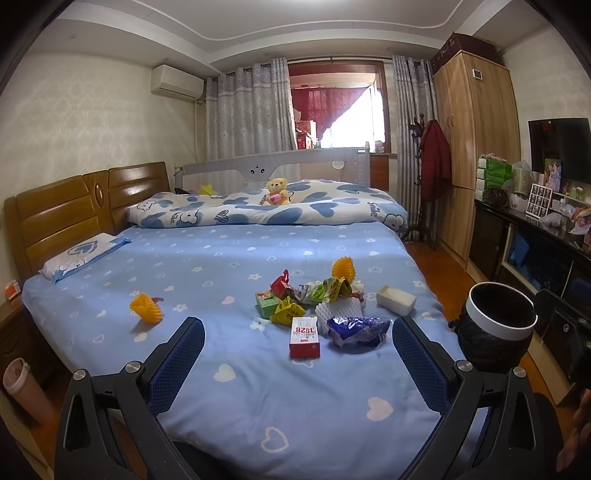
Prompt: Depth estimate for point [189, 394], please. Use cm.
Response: 28.0 cm.

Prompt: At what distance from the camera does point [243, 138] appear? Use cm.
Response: 239.2 cm.

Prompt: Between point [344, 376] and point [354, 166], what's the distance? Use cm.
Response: 166.3 cm.

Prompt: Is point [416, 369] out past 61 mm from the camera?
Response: Yes.

